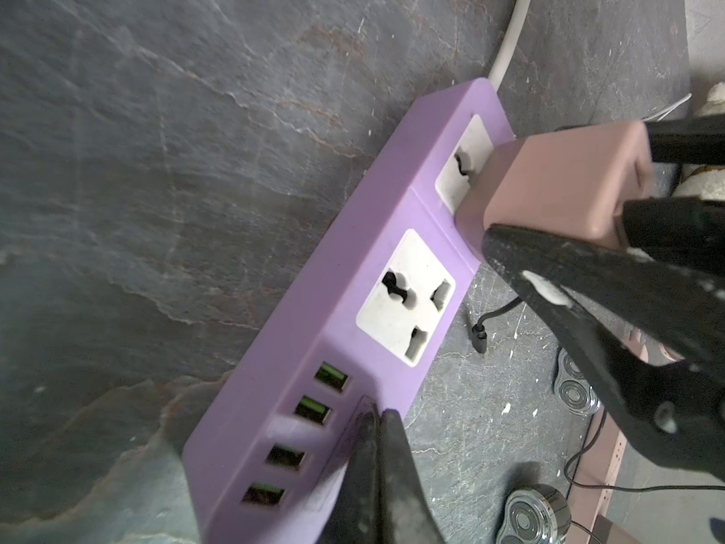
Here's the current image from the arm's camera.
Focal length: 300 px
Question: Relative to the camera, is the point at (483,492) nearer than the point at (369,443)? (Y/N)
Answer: N

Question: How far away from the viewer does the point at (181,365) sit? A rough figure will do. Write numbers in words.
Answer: Nine centimetres

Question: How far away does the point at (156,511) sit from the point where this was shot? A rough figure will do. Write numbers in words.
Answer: Ten centimetres

